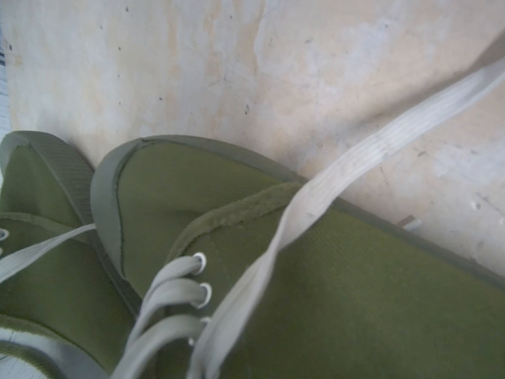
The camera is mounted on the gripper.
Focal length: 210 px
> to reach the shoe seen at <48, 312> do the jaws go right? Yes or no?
no
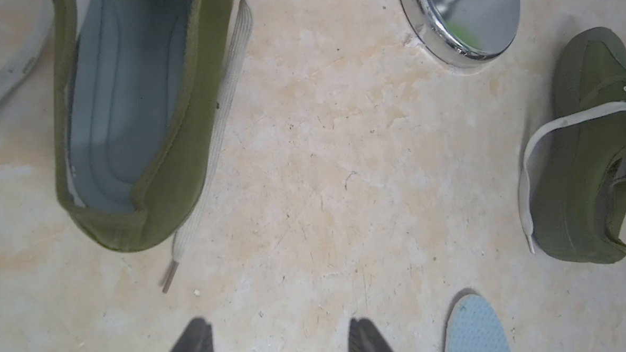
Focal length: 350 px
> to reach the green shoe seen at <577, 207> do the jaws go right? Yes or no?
yes
